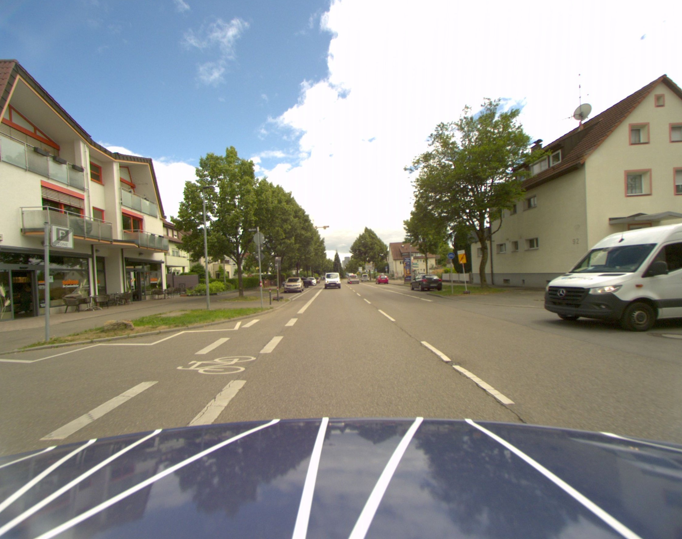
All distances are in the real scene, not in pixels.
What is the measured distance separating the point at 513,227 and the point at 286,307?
18.3m

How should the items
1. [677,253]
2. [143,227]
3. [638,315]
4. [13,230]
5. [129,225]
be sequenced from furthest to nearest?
[143,227]
[129,225]
[13,230]
[677,253]
[638,315]

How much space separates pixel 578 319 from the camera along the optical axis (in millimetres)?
7395

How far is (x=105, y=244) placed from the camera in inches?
584

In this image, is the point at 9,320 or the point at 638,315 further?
the point at 9,320

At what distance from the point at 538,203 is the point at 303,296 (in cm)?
1776

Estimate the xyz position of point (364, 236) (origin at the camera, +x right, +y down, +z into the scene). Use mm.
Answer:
(5275, -7503, 65206)

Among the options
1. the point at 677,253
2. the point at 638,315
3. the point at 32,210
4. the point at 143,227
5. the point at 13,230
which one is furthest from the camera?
the point at 143,227

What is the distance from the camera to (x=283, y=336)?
785 centimetres

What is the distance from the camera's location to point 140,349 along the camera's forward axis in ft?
22.1

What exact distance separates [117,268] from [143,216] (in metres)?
4.05

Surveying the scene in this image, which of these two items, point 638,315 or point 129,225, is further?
point 129,225

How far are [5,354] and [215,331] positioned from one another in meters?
4.86

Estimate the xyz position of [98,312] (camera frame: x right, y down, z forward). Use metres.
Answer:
(-12.54, 2.24, 13.61)

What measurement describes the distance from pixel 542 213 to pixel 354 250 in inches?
1905

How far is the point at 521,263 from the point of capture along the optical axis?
21366mm

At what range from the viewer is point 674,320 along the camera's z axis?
696cm

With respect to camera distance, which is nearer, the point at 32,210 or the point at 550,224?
the point at 32,210

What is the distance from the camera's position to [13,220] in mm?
11140

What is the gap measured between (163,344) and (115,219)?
15098 millimetres

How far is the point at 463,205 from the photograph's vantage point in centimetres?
1827

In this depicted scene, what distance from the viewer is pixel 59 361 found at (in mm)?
5910

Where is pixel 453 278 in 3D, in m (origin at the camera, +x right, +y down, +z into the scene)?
(13.24, 1.07, 33.77)
